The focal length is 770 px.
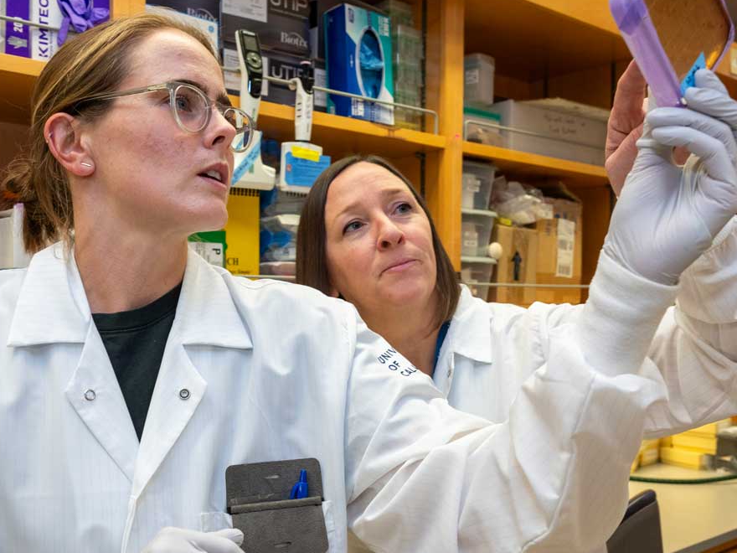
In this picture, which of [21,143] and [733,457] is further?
[733,457]

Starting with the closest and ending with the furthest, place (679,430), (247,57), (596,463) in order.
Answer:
(596,463) → (679,430) → (247,57)

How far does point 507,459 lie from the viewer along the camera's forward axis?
845mm

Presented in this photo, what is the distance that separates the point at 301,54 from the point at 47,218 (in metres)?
0.95

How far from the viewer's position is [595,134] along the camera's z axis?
2.71 m

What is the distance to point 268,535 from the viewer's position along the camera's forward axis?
94 centimetres

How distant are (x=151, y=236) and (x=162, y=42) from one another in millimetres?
283

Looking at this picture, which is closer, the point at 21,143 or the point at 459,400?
the point at 459,400

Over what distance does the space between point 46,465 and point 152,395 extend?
0.16m

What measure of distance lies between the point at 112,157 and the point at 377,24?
1.19m

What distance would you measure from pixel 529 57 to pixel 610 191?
0.55 meters

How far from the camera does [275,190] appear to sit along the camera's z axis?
74.5 inches

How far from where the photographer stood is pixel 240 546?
931mm

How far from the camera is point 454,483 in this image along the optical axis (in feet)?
2.90

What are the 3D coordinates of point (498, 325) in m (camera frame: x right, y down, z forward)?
(0.24, 0.09, 1.50)

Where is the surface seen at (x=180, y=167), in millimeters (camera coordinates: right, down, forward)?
(-252, -146, 1016)

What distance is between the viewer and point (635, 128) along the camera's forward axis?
113 centimetres

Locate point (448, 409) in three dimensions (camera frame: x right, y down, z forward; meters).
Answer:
(0.10, 0.18, 1.04)

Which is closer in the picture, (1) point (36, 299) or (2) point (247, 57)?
(1) point (36, 299)

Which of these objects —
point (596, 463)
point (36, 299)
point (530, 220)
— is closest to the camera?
point (596, 463)

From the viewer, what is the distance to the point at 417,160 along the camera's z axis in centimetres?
222

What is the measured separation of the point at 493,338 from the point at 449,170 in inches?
30.6

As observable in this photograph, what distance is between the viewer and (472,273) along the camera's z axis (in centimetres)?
235
